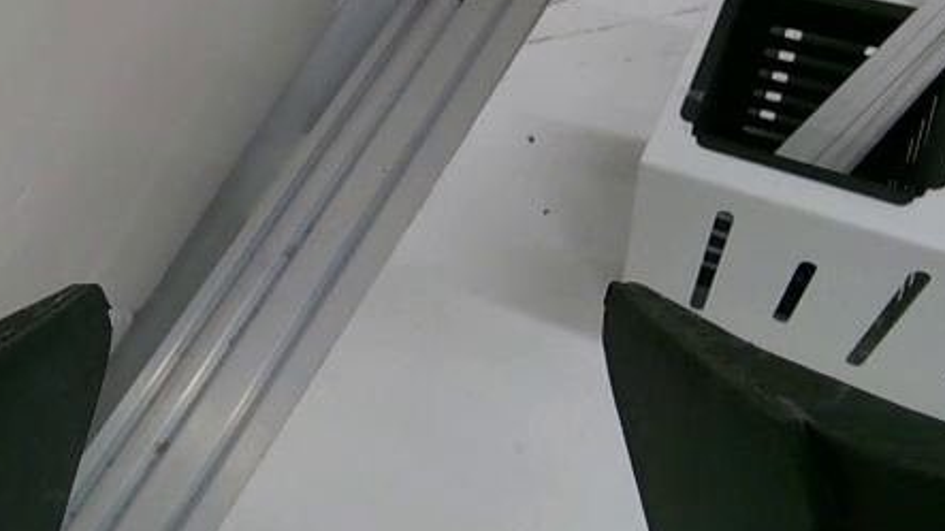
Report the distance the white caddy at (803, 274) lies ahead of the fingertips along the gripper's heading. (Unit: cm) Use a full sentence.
In the pointing direction, the distance still to close between the jaws and the white caddy at (803, 274) is 8.5 centimeters.
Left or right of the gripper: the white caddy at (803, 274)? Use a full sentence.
Measured against the claw, the white caddy at (803, 274) lies right.
